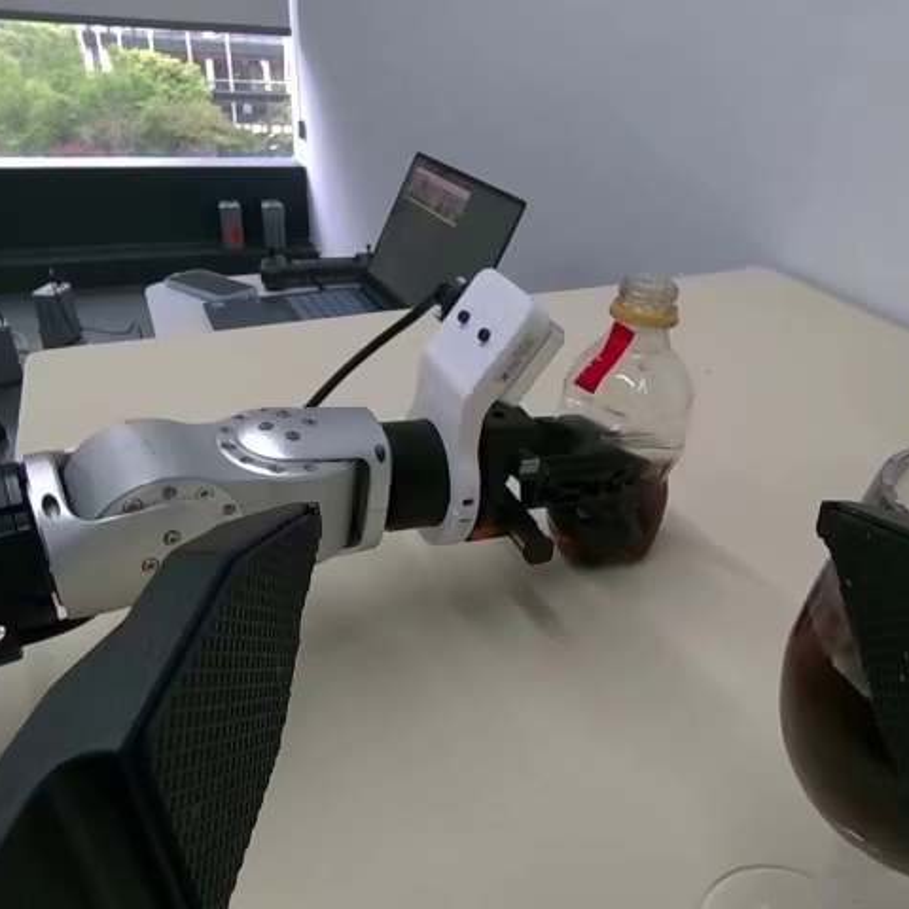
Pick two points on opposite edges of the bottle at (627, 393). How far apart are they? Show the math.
Physical span ≈ 15.6 cm
Edge pixels: (596, 564), (649, 278)
Span in the image = √((649 - 596)² + (564 - 278)²) = 291 px
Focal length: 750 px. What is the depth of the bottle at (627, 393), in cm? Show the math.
Distance = focal length × physical span / span in the image = 750 × 15.6 / 291 = 40.2 cm
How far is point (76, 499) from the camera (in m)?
0.26
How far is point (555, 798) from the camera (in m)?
0.29
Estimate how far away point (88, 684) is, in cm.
6.2
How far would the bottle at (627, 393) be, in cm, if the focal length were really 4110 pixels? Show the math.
Distance = focal length × physical span / span in the image = 4110 × 15.6 / 291 = 220.3 cm
